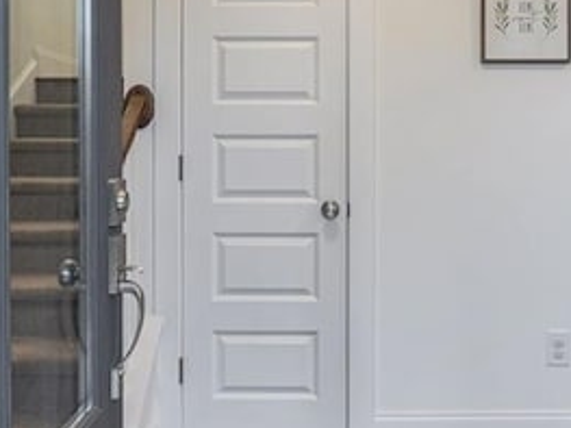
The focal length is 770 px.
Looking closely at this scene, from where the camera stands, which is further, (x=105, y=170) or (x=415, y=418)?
(x=415, y=418)

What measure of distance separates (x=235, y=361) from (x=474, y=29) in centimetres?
149

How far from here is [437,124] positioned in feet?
9.05

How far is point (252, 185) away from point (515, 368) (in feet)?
3.80

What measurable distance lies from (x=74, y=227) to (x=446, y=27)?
1955 millimetres

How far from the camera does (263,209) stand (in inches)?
111

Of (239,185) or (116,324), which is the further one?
(239,185)

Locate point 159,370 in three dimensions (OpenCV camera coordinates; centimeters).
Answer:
(-45, 55, 286)

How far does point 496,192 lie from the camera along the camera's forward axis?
277cm

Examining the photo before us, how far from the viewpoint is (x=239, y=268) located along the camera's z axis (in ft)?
9.35

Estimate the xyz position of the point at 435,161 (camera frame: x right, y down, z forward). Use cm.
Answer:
(55, -19, 277)

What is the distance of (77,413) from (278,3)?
1.95 m

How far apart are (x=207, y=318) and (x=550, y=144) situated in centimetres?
140

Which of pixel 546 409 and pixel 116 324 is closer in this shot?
pixel 116 324

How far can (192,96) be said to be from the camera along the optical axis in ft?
9.14

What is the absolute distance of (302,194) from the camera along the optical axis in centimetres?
282

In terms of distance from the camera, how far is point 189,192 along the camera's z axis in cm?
283

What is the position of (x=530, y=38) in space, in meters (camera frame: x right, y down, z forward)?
(0.88, -0.63, 2.68)

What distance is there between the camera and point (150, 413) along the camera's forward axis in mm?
2716

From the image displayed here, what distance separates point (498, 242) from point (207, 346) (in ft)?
3.69

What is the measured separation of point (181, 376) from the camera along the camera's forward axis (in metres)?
2.88
